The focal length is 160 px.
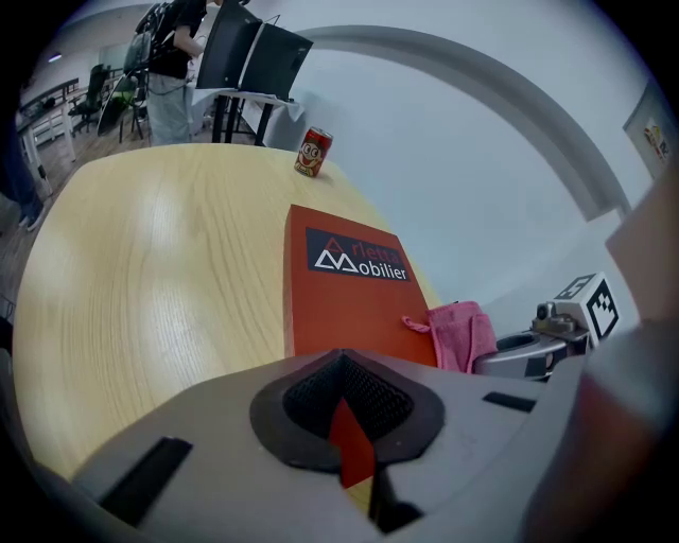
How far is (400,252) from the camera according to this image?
0.222 meters

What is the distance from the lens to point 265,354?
0.108 metres

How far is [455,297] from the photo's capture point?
2.397ft

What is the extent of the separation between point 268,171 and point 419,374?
1.088ft

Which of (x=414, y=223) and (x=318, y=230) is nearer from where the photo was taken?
(x=318, y=230)

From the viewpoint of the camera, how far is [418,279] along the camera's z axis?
0.278 m

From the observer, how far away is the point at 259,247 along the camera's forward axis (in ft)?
0.518

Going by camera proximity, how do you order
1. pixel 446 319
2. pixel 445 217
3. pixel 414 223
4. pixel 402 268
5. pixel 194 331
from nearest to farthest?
pixel 194 331
pixel 446 319
pixel 402 268
pixel 445 217
pixel 414 223

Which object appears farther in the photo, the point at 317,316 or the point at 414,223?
the point at 414,223

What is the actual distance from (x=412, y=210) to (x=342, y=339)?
0.874m

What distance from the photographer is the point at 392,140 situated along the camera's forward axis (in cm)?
74.0

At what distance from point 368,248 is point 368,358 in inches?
5.03

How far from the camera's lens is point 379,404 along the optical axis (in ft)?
0.216

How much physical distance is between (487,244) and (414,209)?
1.330ft

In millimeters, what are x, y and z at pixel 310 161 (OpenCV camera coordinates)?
(-56, -207, 268)

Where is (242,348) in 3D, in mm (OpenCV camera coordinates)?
(-73, 59, 103)

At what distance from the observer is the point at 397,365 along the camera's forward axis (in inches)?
3.17

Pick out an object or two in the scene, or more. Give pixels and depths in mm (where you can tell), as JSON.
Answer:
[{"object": "cloth", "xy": [464, 334], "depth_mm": 127}, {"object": "red book", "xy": [340, 298], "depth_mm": 132}, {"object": "monitor stand", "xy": [256, 58]}]
